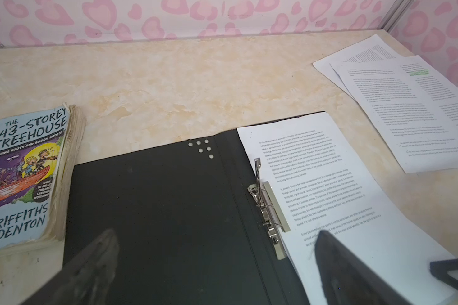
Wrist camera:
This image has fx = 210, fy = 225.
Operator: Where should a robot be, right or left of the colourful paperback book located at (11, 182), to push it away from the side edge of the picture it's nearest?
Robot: left
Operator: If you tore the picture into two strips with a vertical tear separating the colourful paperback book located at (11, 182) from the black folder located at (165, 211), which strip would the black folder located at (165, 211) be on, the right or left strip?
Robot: right
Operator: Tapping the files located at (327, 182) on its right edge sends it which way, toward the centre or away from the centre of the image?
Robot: toward the centre
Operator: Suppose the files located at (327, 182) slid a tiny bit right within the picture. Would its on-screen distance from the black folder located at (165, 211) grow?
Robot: yes
